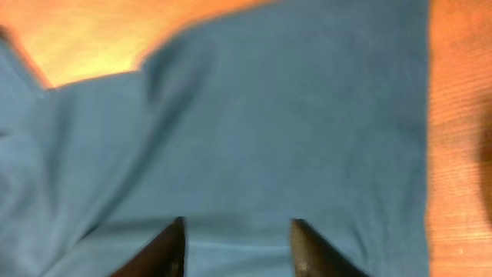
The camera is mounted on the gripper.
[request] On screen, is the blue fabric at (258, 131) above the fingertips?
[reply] Yes.
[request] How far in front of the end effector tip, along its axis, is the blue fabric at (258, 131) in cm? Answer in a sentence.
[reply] Along where the gripper points, the separation between its tips and the blue fabric at (258, 131) is 13.0 centimeters.
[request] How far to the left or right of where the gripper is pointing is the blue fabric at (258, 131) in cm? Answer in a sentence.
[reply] For the fingers to line up with the blue fabric at (258, 131), the hand should shift 1.2 centimeters to the right.
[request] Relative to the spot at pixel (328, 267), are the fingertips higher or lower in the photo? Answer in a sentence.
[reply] The fingertips are higher in the photo.
